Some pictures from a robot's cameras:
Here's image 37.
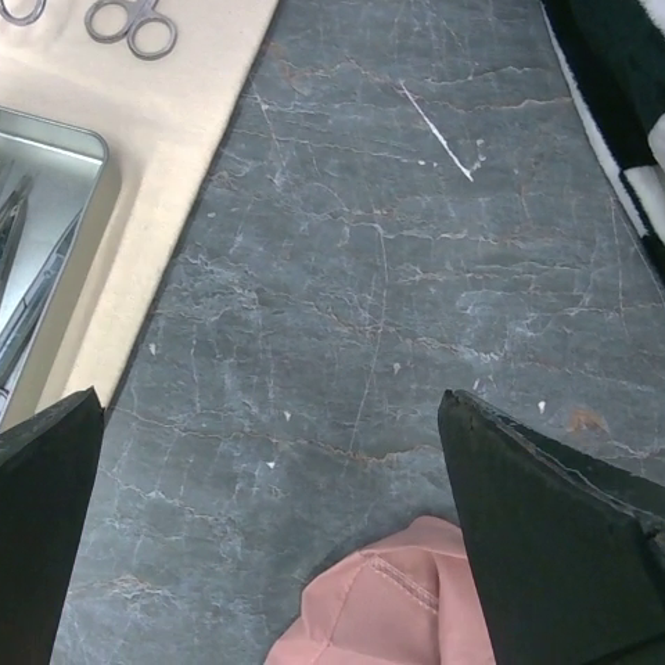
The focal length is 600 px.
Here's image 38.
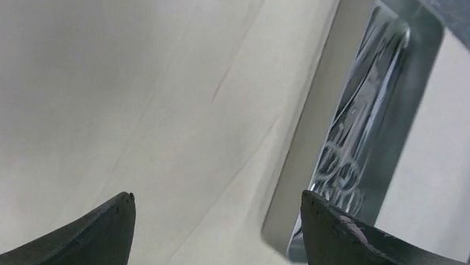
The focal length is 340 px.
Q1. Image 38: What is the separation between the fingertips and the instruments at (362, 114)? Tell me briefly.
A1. I'd put it at 17 cm.

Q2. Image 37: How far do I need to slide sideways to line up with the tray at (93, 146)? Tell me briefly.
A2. Around 9 cm left.

